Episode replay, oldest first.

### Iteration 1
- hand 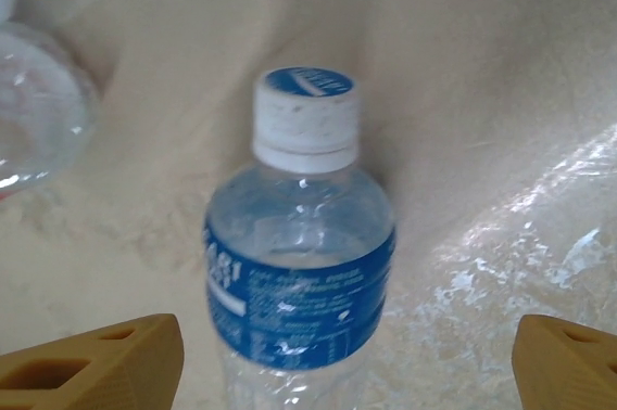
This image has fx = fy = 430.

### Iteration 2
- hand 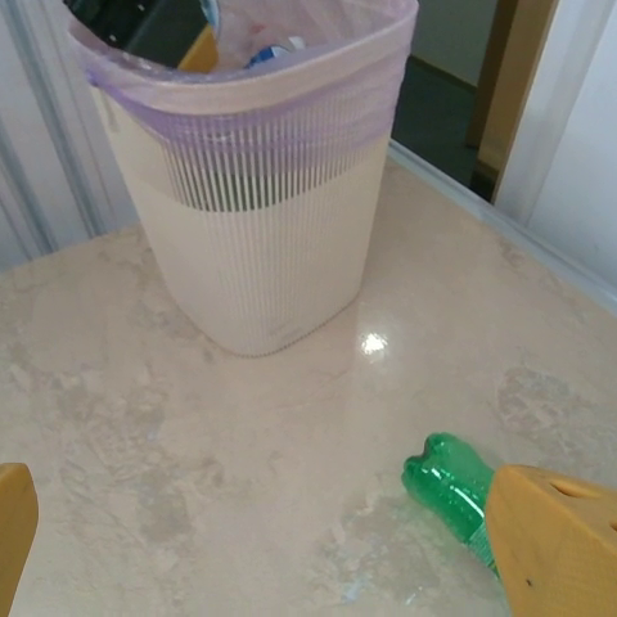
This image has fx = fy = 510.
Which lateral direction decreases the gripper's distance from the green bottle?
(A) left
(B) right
B

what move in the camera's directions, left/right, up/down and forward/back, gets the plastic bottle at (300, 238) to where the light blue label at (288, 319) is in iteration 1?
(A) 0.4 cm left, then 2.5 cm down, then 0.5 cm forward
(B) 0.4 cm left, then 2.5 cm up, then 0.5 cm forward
A

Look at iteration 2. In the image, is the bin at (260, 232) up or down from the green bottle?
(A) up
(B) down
A

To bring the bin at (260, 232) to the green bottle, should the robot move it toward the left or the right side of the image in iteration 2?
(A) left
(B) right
B

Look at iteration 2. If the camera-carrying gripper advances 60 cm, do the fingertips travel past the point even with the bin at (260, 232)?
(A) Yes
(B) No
A

